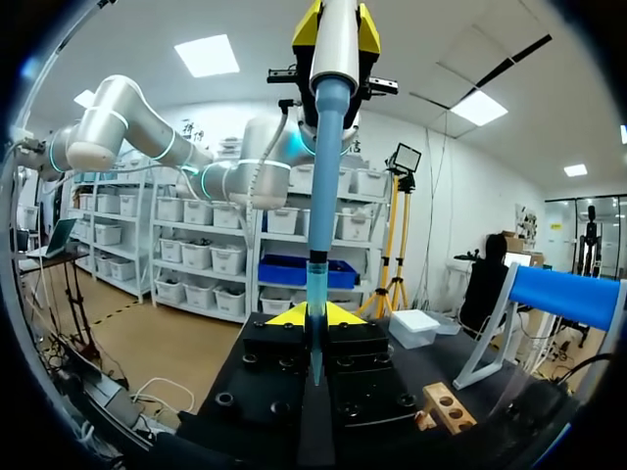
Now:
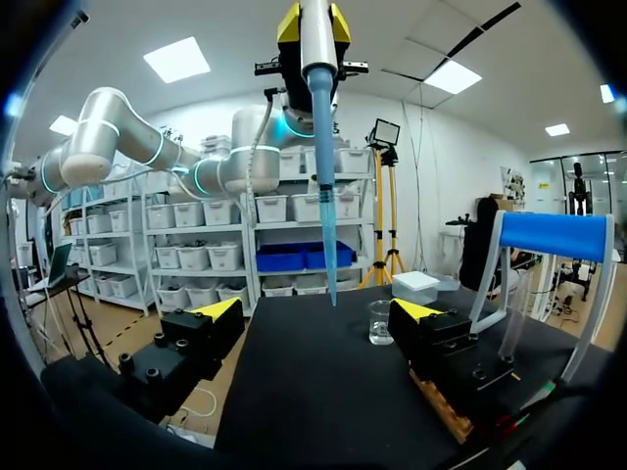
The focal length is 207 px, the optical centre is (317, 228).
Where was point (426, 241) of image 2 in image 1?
[432, 272]
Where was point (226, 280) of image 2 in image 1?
[225, 283]
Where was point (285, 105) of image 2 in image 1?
[301, 120]
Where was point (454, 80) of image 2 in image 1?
[480, 111]
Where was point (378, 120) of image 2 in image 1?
[400, 145]
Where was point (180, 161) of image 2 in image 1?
[191, 160]
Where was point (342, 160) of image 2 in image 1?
[359, 180]
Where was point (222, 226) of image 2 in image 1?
[229, 229]
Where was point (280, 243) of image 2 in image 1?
[286, 255]
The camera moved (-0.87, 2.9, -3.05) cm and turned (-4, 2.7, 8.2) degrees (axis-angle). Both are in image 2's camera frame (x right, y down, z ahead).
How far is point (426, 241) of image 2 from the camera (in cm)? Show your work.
Match in image 1: (432, 272)
Lens distortion: too large to triangulate
Depth ≈ 257.0 cm
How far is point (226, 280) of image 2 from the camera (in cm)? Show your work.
Match in image 1: (225, 283)
Lens distortion: too large to triangulate
Depth ≈ 199.4 cm
